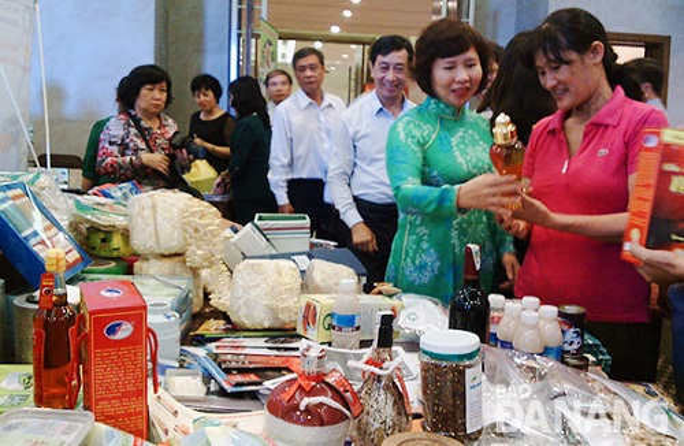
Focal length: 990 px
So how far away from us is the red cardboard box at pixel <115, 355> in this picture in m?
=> Close to 1.62 meters.
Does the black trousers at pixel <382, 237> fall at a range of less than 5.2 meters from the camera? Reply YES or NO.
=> YES
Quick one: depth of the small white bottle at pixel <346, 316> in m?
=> 1.95 meters, roughly.
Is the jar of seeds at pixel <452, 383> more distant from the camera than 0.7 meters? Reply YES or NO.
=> YES
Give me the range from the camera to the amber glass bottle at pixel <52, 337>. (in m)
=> It's roughly 1.70 meters from the lens.
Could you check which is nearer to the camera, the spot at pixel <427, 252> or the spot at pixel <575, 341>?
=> That's the spot at pixel <575, 341>.
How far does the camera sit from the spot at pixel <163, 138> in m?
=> 3.87 meters or so.
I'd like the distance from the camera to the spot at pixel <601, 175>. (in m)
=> Approximately 2.41 meters.
